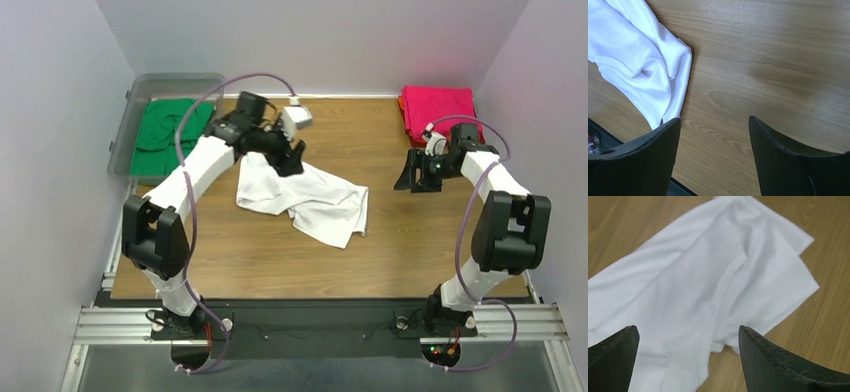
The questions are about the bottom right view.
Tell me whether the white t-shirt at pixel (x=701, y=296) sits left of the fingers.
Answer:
no
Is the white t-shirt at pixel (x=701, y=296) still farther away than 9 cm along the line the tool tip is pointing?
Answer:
yes
